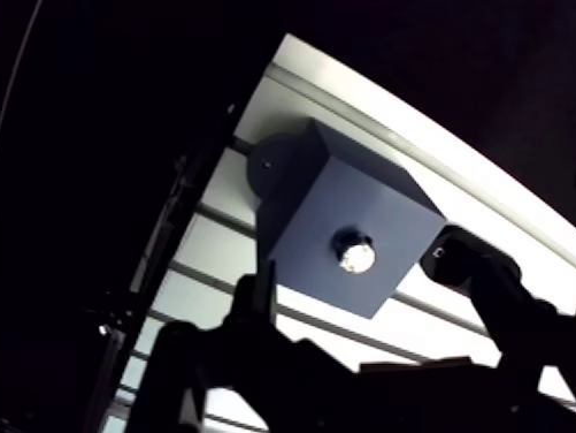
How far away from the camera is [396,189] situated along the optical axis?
0.216 meters

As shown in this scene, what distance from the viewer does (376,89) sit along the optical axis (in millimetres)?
258

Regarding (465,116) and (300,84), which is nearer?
(300,84)

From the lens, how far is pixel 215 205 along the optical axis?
287mm

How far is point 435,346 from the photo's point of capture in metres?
0.365

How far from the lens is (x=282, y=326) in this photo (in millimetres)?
340

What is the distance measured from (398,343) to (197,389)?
28.0 cm

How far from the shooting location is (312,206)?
0.214 meters

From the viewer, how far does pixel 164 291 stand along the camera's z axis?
1.036 feet

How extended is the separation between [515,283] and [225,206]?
0.634ft

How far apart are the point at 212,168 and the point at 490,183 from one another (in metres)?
0.194

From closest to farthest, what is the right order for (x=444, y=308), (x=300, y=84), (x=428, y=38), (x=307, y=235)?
(x=307, y=235)
(x=300, y=84)
(x=444, y=308)
(x=428, y=38)

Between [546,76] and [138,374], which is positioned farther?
[546,76]

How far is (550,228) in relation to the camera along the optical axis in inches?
12.44

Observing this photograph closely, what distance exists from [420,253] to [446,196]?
8.3 cm

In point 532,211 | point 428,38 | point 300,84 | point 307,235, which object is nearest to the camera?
point 307,235

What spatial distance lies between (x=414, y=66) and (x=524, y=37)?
387 millimetres

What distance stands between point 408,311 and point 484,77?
3.559ft

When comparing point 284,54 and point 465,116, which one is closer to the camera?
point 284,54

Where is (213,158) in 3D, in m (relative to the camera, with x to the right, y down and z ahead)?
(-0.047, -0.037, 0.274)

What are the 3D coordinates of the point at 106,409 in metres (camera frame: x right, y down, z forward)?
(-0.173, 0.182, 0.364)

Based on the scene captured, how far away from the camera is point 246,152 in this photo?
10.80 inches

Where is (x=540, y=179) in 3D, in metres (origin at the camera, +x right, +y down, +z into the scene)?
(0.866, -0.130, 1.332)
